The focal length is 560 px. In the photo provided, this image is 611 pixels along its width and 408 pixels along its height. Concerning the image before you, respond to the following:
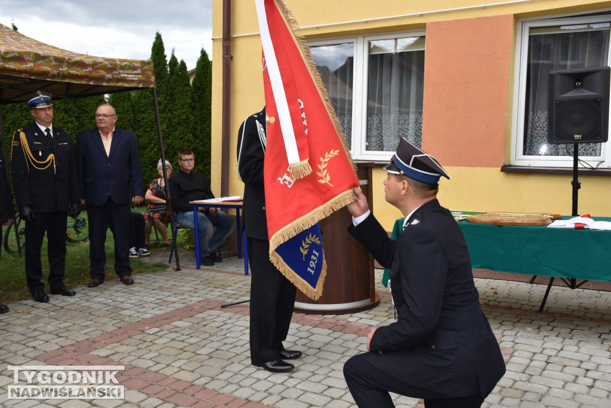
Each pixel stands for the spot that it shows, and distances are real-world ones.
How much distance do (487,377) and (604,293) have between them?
488 centimetres

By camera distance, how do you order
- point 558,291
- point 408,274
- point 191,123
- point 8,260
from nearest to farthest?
1. point 408,274
2. point 558,291
3. point 8,260
4. point 191,123

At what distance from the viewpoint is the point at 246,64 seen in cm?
888

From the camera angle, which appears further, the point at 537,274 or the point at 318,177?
the point at 537,274

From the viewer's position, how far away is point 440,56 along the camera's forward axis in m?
7.33

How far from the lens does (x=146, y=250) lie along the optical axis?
8852 millimetres

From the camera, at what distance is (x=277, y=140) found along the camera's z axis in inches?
139

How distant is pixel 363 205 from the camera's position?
9.31 ft

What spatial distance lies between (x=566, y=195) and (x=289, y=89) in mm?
4519

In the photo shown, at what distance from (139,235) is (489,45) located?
5.82 meters

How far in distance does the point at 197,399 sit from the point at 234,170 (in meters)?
5.81

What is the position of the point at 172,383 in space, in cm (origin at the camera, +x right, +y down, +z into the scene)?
(-92, 125, 388)

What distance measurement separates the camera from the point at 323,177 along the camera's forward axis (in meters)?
3.43

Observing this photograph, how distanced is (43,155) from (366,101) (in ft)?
14.8

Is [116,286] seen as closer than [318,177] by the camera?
No

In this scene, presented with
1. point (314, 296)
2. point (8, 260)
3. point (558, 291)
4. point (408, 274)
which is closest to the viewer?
point (408, 274)

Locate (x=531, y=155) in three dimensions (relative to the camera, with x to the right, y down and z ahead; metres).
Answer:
(2.91, -0.63, 7.18)

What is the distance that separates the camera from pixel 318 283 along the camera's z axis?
13.4 feet

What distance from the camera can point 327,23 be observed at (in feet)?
26.9

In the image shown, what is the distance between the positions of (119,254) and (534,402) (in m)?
5.09

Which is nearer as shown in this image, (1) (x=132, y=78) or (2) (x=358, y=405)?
(2) (x=358, y=405)

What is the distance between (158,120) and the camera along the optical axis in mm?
7277

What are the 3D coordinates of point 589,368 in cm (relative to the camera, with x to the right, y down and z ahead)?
(208, 121, 409)
